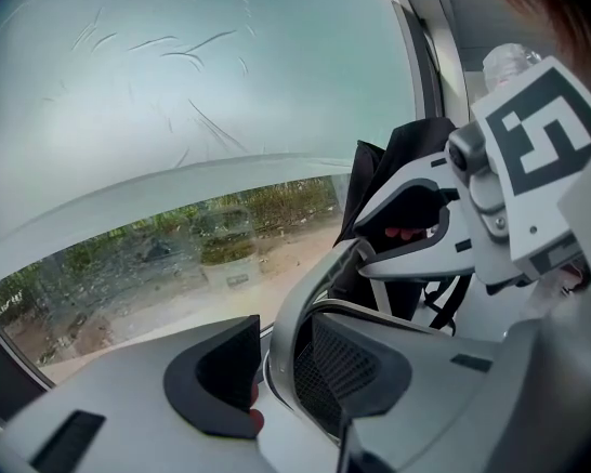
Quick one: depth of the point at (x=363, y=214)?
I'd say 16.3cm.
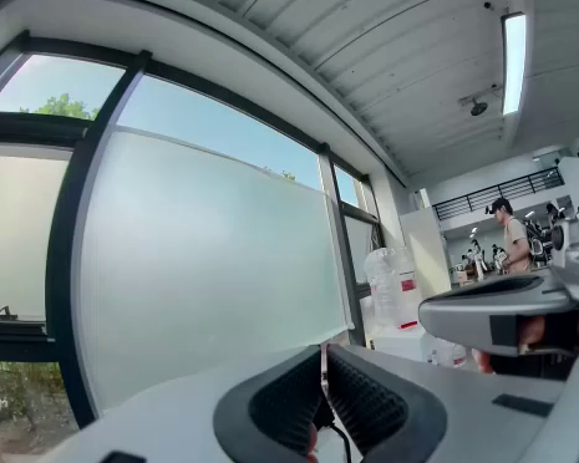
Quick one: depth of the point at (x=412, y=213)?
I'd say 198.7cm.
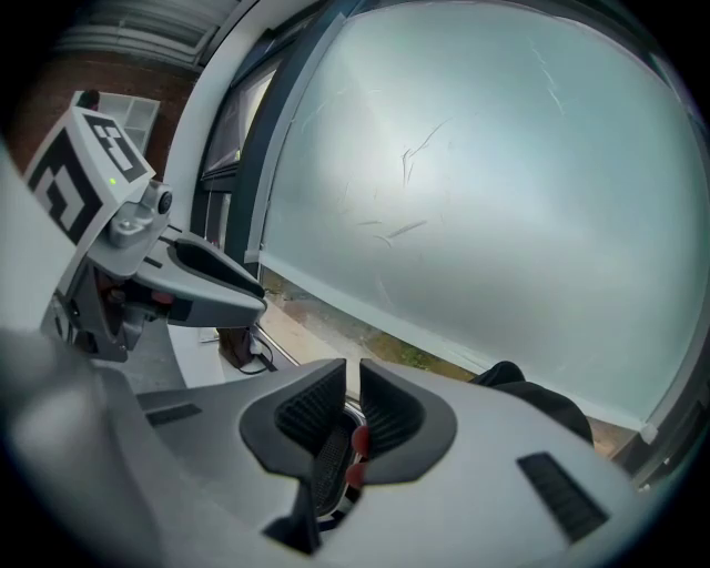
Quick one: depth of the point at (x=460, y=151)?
I'd say 24.7cm.
